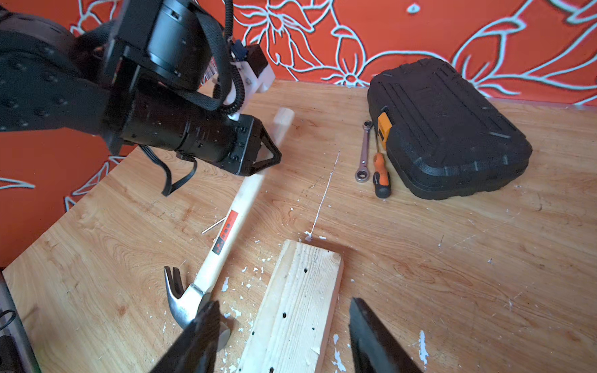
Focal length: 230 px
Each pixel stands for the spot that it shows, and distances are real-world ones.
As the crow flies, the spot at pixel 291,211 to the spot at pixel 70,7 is 63.2 centimetres.
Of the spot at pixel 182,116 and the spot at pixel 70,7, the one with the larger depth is the spot at pixel 70,7.
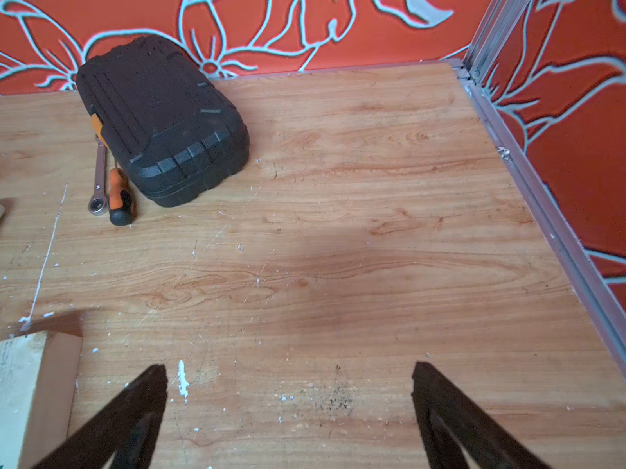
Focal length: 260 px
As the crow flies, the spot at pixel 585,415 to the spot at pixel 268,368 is 25.7 centimetres.
